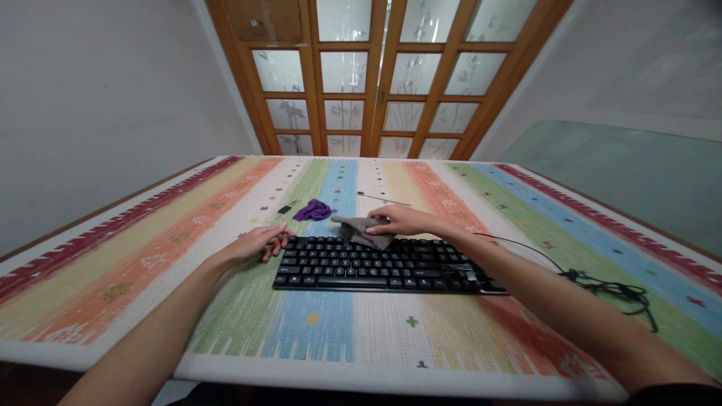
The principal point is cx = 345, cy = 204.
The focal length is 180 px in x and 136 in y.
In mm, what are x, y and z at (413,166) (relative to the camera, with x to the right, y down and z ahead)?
(301, -223, 779)

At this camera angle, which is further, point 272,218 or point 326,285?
point 272,218

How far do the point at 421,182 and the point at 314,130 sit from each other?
5.873 feet

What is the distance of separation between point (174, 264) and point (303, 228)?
25.8 cm

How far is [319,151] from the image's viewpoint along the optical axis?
7.165 ft

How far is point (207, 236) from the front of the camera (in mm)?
401

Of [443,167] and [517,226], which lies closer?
[517,226]

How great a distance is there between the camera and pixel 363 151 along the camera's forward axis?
220.7 centimetres

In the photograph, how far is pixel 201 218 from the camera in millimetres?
453

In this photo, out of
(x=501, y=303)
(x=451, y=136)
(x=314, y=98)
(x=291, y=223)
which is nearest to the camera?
(x=501, y=303)

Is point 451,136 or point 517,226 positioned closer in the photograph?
point 517,226

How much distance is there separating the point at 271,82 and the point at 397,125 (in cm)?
132.6

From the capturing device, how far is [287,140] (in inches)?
83.57

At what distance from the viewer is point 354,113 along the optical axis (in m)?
1.85

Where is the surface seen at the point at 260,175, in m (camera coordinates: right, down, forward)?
(-0.327, -0.147, 0.673)

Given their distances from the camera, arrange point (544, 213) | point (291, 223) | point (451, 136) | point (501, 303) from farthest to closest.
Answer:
1. point (451, 136)
2. point (544, 213)
3. point (291, 223)
4. point (501, 303)

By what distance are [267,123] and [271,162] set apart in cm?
157.0

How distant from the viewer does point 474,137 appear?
6.379ft

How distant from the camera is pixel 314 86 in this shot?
5.404 feet

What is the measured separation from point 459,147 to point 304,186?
2.23 meters

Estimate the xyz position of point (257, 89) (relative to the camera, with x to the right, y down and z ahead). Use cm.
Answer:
(-82.7, -143.8, 165.1)

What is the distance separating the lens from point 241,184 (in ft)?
1.99

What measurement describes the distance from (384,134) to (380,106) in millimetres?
365
